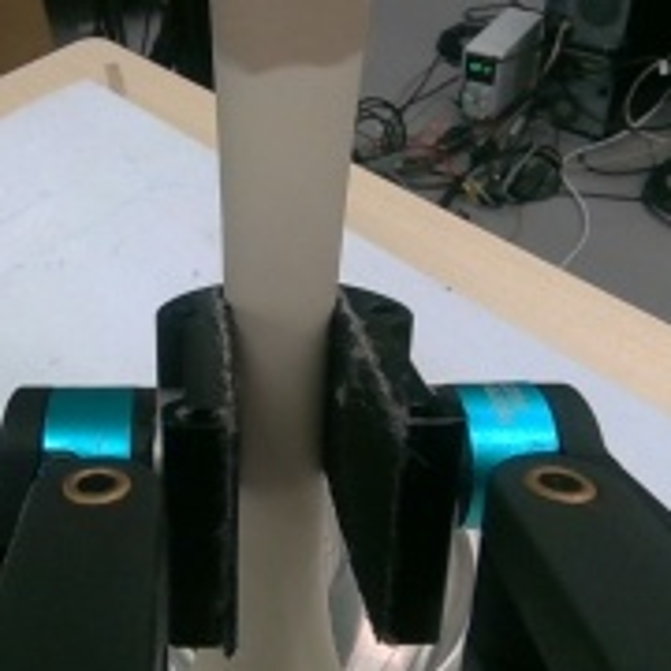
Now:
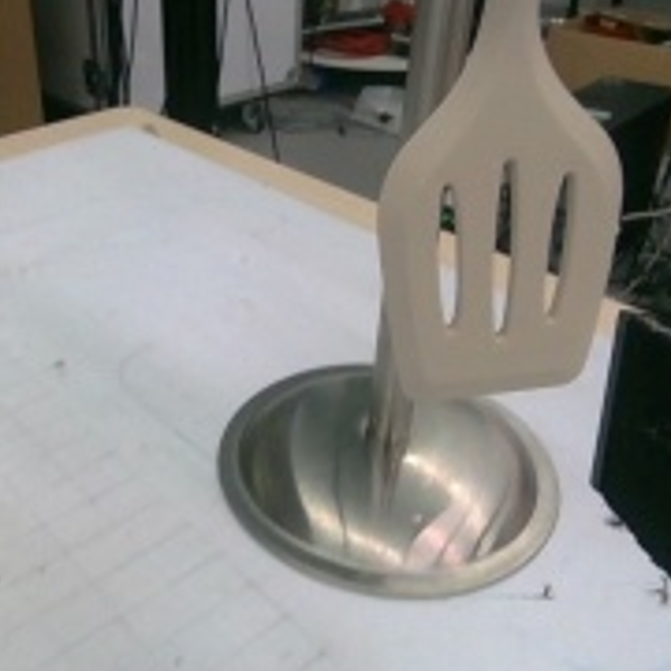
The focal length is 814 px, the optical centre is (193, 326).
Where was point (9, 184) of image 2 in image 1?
out of view
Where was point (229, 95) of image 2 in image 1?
out of view
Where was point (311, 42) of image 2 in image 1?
out of view
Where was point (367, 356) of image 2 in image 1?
hidden
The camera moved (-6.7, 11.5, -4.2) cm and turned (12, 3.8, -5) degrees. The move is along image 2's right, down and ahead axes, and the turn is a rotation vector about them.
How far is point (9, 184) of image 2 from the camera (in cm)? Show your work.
In image 1: out of view, so can't triangulate
Depth ≈ 65.6 cm
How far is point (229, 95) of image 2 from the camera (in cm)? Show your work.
In image 1: out of view, so can't triangulate
Depth ≈ 254.5 cm
